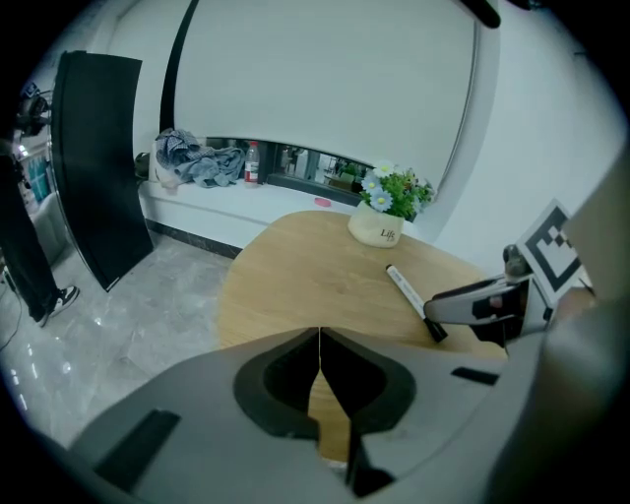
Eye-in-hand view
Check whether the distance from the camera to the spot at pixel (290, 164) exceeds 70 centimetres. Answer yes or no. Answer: yes
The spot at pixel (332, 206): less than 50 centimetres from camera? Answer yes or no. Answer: no
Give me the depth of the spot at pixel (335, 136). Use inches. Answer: 21.5 inches
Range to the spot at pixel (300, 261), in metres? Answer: 0.219 metres
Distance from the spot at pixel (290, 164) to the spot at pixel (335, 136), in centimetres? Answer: 43.4 centimetres
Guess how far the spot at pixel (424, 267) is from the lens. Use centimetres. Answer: 30.4 centimetres
